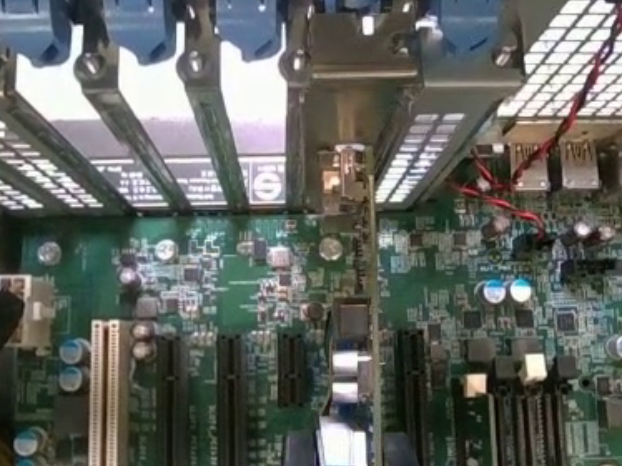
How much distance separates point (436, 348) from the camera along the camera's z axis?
228mm

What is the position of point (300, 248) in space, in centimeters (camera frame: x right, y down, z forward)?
(-0.4, 0.6, 23.5)

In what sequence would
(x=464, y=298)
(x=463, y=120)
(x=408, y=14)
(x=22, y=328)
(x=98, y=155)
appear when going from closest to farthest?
(x=408, y=14), (x=463, y=120), (x=98, y=155), (x=22, y=328), (x=464, y=298)

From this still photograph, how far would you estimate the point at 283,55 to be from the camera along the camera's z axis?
131 millimetres

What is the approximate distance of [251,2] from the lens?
0.120 metres

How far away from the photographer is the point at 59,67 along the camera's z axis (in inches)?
5.06

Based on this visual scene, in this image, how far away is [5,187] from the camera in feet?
0.633

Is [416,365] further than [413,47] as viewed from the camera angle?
Yes

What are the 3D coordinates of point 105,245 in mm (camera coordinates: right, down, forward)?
(-74, 5, 232)

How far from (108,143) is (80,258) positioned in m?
0.081

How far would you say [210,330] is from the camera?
0.228m

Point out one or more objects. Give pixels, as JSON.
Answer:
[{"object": "gpu", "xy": [353, 345]}]

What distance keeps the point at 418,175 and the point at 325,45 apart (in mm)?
72

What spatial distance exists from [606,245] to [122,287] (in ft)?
0.571

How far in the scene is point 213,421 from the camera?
22.0 cm

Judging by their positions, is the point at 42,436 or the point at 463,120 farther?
the point at 42,436

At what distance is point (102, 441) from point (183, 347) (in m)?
0.040

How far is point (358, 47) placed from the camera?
132mm
